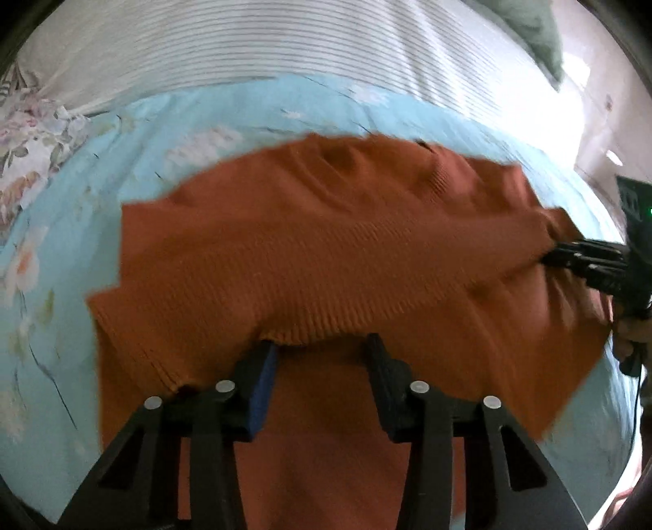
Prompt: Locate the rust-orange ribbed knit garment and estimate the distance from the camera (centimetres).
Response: [309, 252], 12 cm

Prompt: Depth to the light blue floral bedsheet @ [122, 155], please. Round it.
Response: Approx. 18 cm

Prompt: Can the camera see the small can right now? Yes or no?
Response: No

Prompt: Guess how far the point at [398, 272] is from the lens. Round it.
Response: Approx. 12 cm

